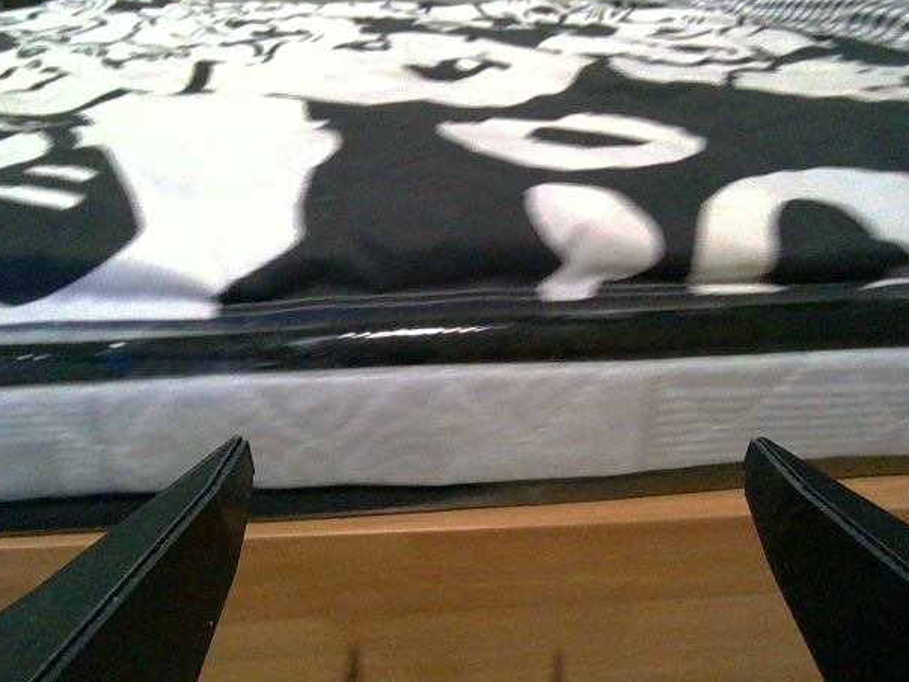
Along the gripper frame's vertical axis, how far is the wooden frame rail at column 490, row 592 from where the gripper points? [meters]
Down by 0.122m
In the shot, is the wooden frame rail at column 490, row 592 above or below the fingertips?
Below
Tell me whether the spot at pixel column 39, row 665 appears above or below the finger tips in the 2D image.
Below
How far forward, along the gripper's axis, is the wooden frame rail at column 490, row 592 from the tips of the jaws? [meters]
About 0.063m
